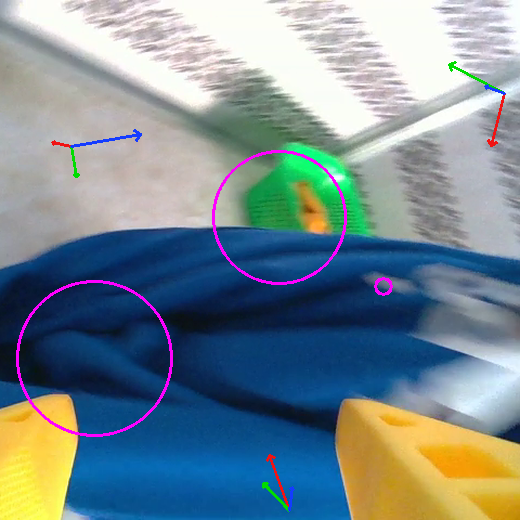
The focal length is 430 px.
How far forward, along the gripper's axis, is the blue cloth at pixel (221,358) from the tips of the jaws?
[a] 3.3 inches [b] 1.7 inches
[a] 3.3 inches
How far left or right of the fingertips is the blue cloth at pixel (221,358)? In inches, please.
Right: 0.3 inches.
